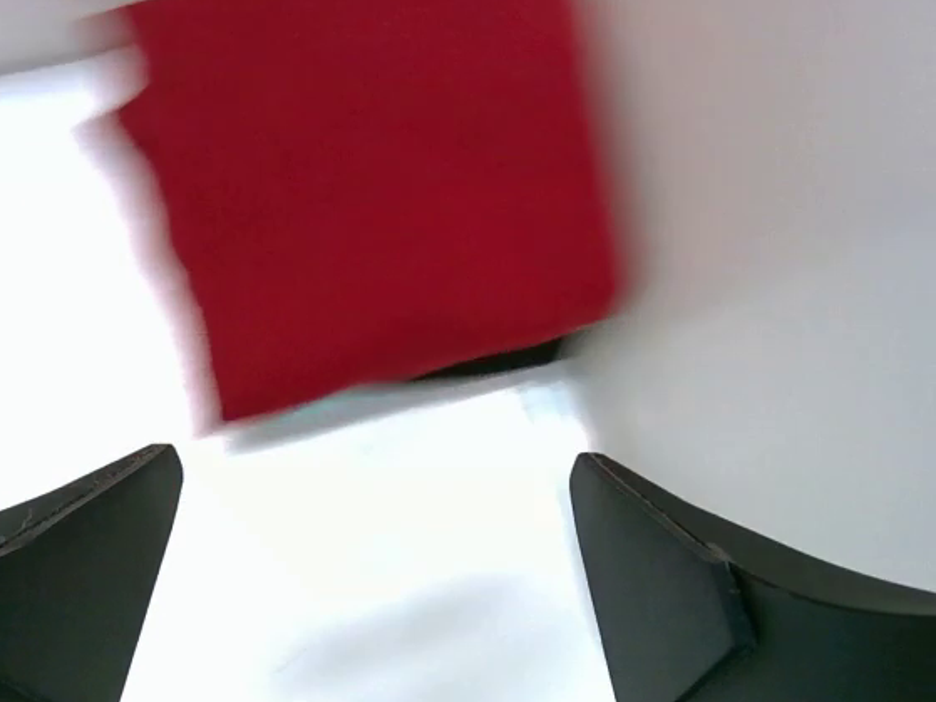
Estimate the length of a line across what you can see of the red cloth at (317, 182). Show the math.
Real size ~ 24.5 cm
Edges: (168, 214), (588, 125)
Size in the image = sqrt((588 - 168)**2 + (214 - 125)**2) = 429 px
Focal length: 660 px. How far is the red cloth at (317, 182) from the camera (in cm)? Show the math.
Depth = focal length * real size / size in the image = 660 * 24.5 / 429 = 37.7 cm
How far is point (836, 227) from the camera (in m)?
0.239
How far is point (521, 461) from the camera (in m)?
0.430
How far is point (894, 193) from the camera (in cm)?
21.7
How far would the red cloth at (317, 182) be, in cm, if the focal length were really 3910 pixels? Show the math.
Depth = focal length * real size / size in the image = 3910 * 24.5 / 429 = 223.3 cm
